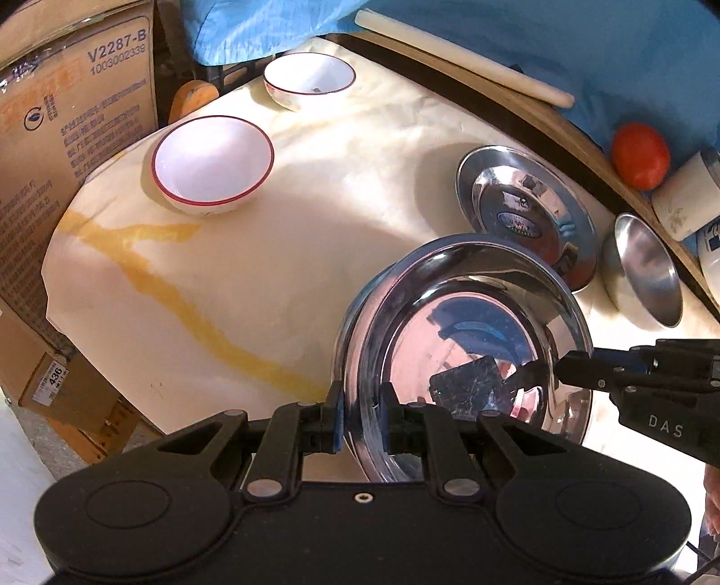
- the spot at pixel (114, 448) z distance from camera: 42 centimetres
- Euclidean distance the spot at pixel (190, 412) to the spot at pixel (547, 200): 35 centimetres
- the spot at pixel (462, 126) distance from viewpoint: 31 centimetres
